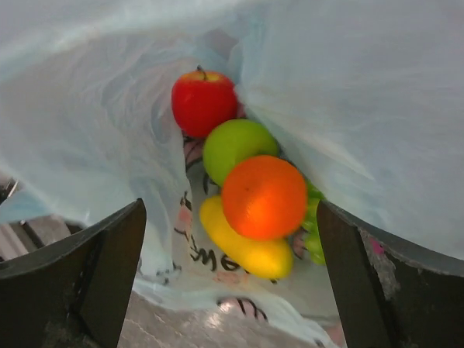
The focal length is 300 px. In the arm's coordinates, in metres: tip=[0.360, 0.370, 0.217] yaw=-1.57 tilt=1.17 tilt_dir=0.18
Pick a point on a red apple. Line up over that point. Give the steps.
Red apple: at (204, 101)
Where the gripper would land: (286, 226)
Error right in the image: about -0.088 m
Error up in the image: about 0.140 m
Image right, in the arm's axes = (cos(yaw), sin(yaw)) = (cos(-1.57), sin(-1.57)) = (0.001, -1.000)
Image up, in the arm's axes = (-sin(yaw), cos(yaw)) = (1.000, 0.001)
Move = error right * image right + error up * image up = -0.088 * (0.001, -1.000) + 0.140 * (1.000, 0.001) = (0.140, 0.088) m
New position = tip + move = (0.360, 0.370) + (0.140, 0.088) = (0.500, 0.458) m
Length of the move = sqrt(0.140^2 + 0.088^2) = 0.165 m
Lined up to begin with (within 0.02 m)? 0.165 >= 0.02, so no
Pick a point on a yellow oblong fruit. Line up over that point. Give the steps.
Yellow oblong fruit: at (266, 259)
Where the gripper would land: (286, 226)
Error right in the image: about -0.026 m
Error up in the image: about -0.027 m
Image right, in the arm's axes = (cos(yaw), sin(yaw)) = (cos(-1.57), sin(-1.57)) = (0.001, -1.000)
Image up, in the arm's axes = (-sin(yaw), cos(yaw)) = (1.000, 0.001)
Move = error right * image right + error up * image up = -0.026 * (0.001, -1.000) + (-0.027) * (1.000, 0.001) = (-0.027, 0.026) m
New position = tip + move = (0.360, 0.370) + (-0.027, 0.026) = (0.333, 0.396) m
Length of the move = sqrt((-0.027)^2 + 0.026^2) = 0.037 m
Lined up to begin with (within 0.02 m)? 0.037 >= 0.02, so no
